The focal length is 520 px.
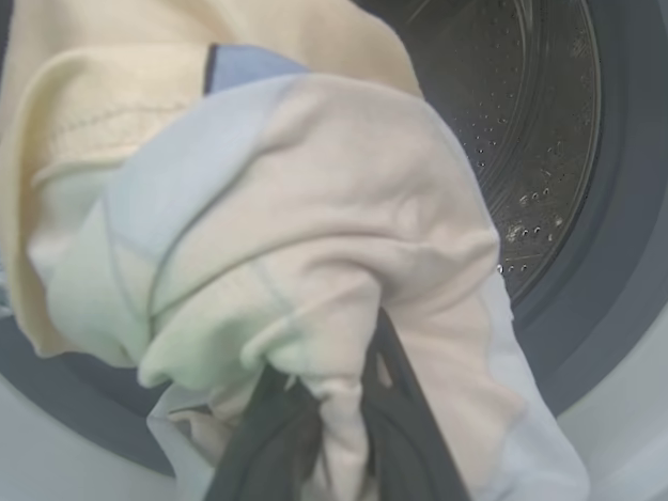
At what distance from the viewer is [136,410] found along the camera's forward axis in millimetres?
258

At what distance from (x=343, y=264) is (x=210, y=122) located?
0.105ft

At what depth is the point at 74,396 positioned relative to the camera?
0.807 feet

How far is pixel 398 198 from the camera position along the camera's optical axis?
0.332ft

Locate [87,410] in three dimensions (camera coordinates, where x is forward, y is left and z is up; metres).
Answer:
(0.250, 0.117, -0.077)

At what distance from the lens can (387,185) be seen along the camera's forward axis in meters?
0.098

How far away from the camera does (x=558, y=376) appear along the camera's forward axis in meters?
0.264

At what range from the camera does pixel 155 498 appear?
0.280m

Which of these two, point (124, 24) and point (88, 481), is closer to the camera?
point (124, 24)

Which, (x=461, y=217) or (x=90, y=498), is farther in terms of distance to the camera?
(x=90, y=498)

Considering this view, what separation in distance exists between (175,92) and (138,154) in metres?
0.012

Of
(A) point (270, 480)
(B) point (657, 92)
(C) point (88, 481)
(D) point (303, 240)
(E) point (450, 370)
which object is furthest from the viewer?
(C) point (88, 481)

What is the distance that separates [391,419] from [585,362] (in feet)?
0.725

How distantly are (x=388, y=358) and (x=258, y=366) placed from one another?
22 millimetres

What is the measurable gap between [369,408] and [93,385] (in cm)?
20.8

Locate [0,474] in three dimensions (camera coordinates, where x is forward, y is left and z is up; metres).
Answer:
(0.260, 0.167, -0.113)

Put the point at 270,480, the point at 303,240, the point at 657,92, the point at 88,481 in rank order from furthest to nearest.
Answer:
the point at 88,481
the point at 657,92
the point at 303,240
the point at 270,480

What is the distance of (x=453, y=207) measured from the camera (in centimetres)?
11.4

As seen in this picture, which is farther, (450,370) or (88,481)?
(88,481)

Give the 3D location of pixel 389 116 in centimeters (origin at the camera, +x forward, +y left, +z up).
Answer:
(9.8, -1.0, 2.5)

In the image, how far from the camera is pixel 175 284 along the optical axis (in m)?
0.086

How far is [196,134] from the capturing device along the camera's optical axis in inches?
3.26

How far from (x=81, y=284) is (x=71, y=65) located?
3.7 cm
